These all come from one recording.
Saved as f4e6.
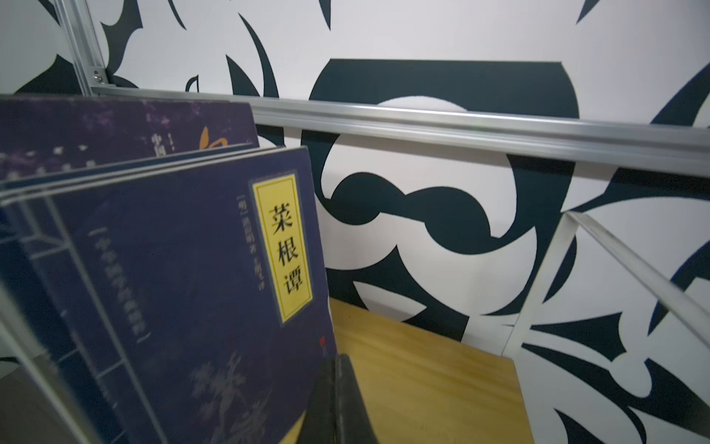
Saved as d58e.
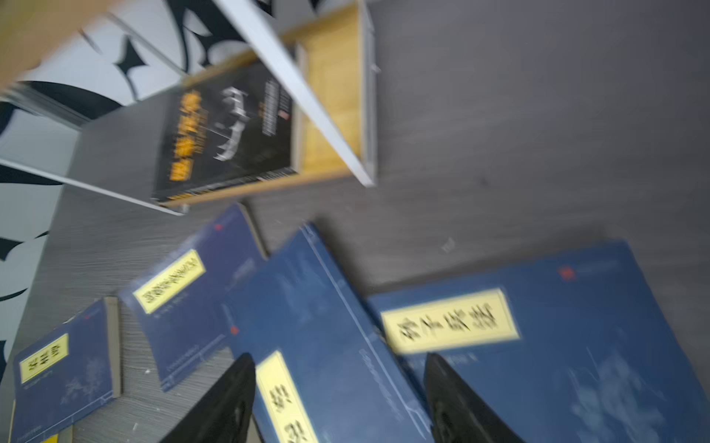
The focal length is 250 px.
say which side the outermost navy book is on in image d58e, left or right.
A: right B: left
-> A
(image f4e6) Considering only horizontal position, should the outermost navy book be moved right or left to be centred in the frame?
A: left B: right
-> B
